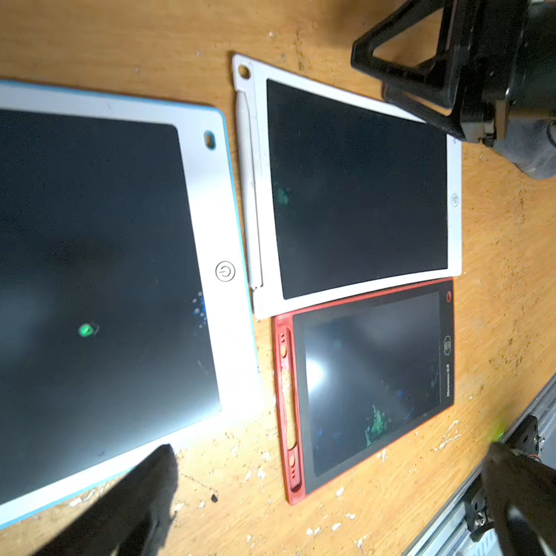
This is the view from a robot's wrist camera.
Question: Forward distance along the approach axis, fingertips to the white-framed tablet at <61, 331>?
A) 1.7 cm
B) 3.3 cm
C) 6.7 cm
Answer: C

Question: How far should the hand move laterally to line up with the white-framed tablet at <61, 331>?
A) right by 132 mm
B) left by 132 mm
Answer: B

